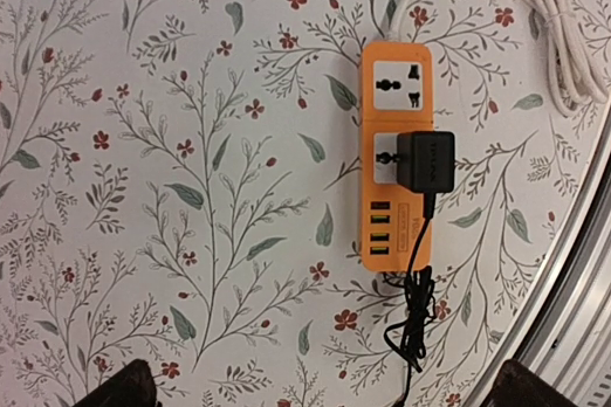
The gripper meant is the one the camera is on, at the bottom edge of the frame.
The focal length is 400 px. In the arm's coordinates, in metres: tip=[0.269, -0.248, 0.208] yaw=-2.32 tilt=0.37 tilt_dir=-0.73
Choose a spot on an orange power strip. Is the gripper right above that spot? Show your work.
Orange power strip: pixel (395, 69)
Where the gripper would land: (327, 236)
Offset right in the picture ≈ 0.046 m
Offset up in the picture ≈ 0.119 m
Picture right, in the arm's axes = (cos(yaw), sin(yaw)) = (cos(-2.32), sin(-2.32)) = (-0.681, -0.732)
Picture up, in the arm's axes = (-sin(yaw), cos(yaw)) = (0.732, -0.681)
Move = offset right × picture right + offset up × picture up = 0.046 × (-0.681, -0.732) + 0.119 × (0.732, -0.681) = (0.056, -0.115) m
Target = tip + move = (0.269, -0.248) + (0.056, -0.115) = (0.325, -0.363) m
Length of the move = √(0.056² + (-0.115)²) = 0.128 m
Lined up (within 0.02 m)? 0.128 ≥ 0.02, so no
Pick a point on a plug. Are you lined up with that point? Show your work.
Plug: pixel (424, 151)
Where the gripper would land: (327, 236)
Offset right in the picture ≈ 0.054 m
Offset up in the picture ≈ 0.062 m
Picture right, in the arm's axes = (cos(yaw), sin(yaw)) = (cos(-2.32), sin(-2.32)) = (-0.681, -0.732)
Picture up, in the arm's axes = (-sin(yaw), cos(yaw)) = (0.732, -0.681)
Move = offset right × picture right + offset up × picture up = 0.054 × (-0.681, -0.732) + 0.062 × (0.732, -0.681) = (0.009, -0.082) m
Target = tip + move = (0.269, -0.248) + (0.009, -0.082) = (0.278, -0.330) m
Length of the move = √(0.009² + (-0.082)²) = 0.082 m
Lined up (within 0.02 m)? 0.082 ≥ 0.02, so no
